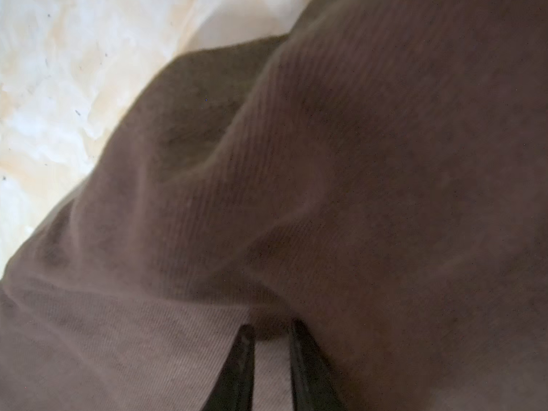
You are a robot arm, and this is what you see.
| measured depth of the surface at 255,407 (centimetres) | 10.3 |
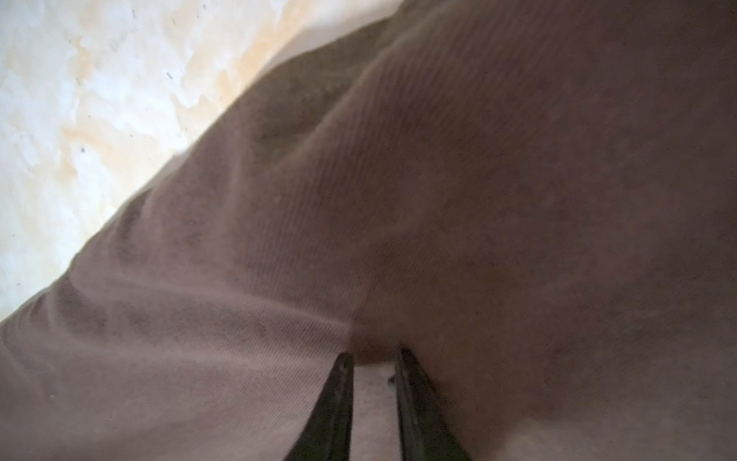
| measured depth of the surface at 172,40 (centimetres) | 10.3 |
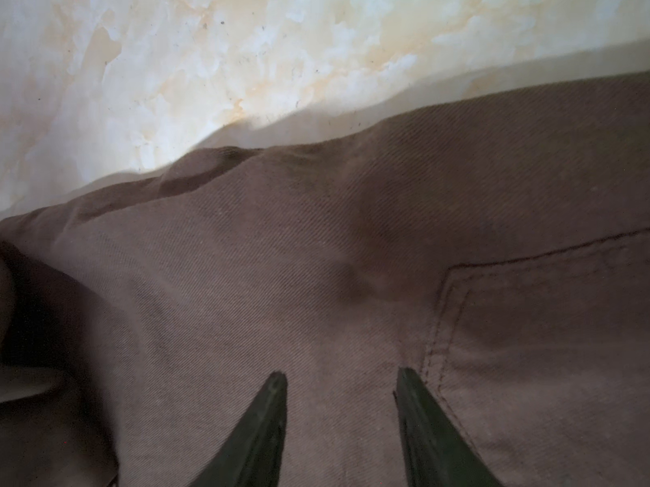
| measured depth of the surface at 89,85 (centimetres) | 20.5 |
